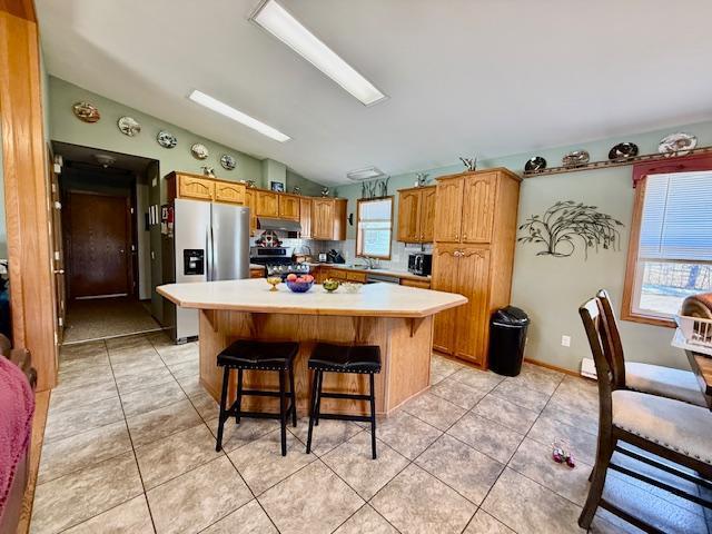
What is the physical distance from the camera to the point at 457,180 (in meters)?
3.22

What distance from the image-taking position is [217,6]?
6.79ft

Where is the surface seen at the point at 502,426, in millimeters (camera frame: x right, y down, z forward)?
(1084, 1183, 2152)

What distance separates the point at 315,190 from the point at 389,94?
3417 millimetres

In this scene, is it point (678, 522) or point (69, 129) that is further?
point (69, 129)

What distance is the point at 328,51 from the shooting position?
7.55 ft

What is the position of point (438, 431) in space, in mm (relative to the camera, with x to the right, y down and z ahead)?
(591, 1170, 2070)

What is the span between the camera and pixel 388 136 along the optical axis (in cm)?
352

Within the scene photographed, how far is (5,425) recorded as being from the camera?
0.88 meters

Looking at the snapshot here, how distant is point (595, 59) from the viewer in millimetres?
1950

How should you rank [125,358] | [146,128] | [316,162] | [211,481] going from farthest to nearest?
[316,162] > [146,128] > [125,358] > [211,481]

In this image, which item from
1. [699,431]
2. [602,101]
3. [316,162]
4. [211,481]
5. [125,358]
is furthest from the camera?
[316,162]

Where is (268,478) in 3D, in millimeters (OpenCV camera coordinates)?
(-483, 1171, 1604)

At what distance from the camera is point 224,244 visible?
3.84 m

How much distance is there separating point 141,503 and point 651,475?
9.21 feet

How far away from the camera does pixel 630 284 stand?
270 centimetres

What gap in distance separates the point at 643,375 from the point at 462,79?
2440mm

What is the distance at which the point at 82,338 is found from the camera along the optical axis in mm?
3592

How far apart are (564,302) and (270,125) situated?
4.01m

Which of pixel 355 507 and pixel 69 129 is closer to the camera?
pixel 355 507

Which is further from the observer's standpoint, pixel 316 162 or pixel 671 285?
pixel 316 162

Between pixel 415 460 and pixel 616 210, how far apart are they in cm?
287

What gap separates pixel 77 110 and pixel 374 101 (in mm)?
3546
